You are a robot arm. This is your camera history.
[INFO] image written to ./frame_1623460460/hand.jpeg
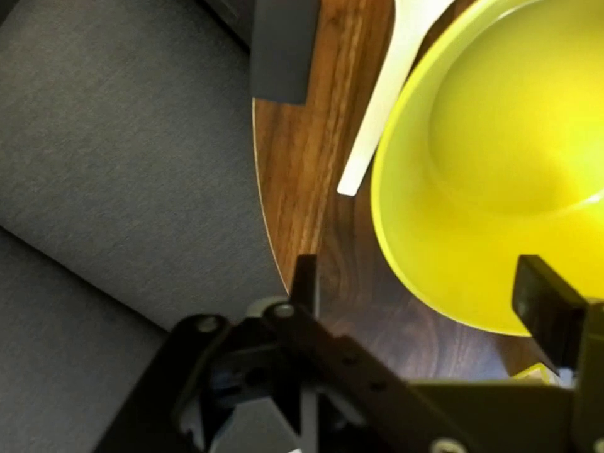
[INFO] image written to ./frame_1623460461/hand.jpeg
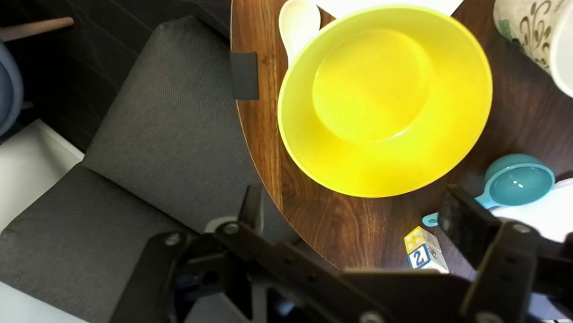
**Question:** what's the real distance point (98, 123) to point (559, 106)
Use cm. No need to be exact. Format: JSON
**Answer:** {"result_cm": 175}

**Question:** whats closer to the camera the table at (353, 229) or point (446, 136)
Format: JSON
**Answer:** {"result": "point (446, 136)"}

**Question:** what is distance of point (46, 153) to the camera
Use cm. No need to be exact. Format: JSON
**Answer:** {"result_cm": 153}

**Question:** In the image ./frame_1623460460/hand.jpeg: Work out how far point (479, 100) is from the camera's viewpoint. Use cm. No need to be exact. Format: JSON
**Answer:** {"result_cm": 22}

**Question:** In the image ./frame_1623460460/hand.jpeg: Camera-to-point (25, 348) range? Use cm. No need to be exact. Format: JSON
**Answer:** {"result_cm": 104}

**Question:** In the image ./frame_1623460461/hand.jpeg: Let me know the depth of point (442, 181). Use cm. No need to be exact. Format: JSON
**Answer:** {"result_cm": 39}

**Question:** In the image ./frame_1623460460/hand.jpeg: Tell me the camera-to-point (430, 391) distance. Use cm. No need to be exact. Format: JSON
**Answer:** {"result_cm": 9}

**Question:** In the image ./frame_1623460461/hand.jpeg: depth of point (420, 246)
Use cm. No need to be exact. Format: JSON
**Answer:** {"result_cm": 41}

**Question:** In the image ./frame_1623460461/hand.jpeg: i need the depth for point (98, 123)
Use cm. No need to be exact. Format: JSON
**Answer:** {"result_cm": 160}

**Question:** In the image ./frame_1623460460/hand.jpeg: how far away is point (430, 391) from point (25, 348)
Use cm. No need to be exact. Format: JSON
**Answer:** {"result_cm": 116}

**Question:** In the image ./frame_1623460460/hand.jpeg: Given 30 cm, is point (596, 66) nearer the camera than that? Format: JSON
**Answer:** {"result": true}

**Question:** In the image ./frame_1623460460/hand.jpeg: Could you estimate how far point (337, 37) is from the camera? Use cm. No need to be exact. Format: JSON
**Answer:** {"result_cm": 21}

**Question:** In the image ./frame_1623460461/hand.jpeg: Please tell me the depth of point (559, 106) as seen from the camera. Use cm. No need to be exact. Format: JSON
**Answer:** {"result_cm": 33}

